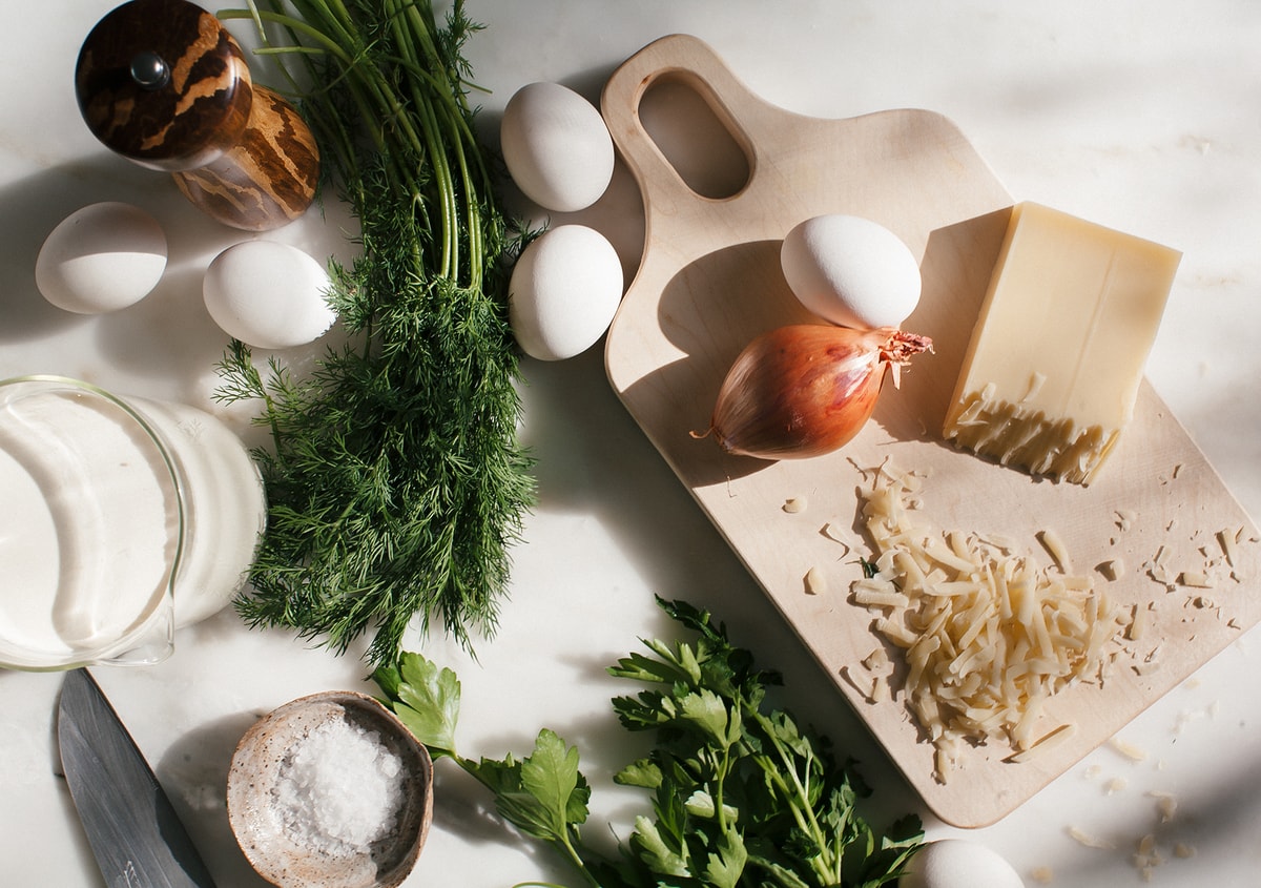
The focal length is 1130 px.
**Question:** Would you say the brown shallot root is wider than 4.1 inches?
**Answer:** no

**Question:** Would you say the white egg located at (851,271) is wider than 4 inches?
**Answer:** no

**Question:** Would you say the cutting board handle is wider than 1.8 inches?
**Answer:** yes

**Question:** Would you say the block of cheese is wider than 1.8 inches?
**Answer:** yes

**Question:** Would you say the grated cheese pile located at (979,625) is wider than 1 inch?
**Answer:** yes

